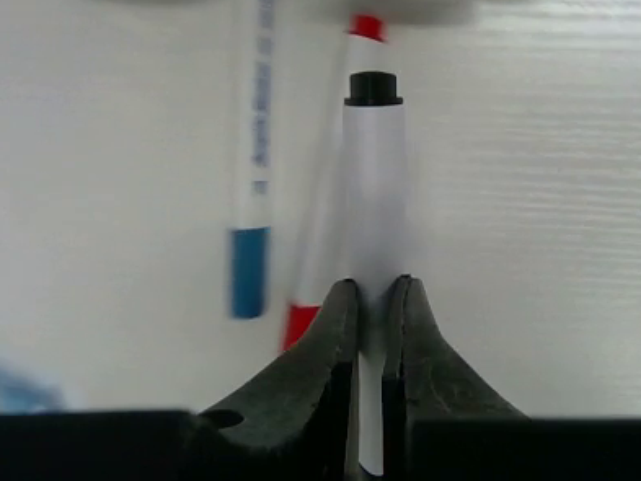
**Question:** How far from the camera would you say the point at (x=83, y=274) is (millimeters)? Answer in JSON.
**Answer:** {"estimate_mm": 241}

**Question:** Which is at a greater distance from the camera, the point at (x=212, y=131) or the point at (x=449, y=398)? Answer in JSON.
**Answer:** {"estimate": "point at (x=212, y=131)"}

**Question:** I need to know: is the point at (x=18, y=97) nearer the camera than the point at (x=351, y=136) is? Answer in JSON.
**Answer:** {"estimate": false}

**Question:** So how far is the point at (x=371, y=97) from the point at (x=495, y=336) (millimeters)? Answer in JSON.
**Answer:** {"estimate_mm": 106}

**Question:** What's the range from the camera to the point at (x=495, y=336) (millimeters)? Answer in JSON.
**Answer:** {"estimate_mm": 208}

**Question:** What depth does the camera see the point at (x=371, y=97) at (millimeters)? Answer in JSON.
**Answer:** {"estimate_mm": 136}

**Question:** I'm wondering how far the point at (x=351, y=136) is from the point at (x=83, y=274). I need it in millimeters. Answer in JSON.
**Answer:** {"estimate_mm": 139}

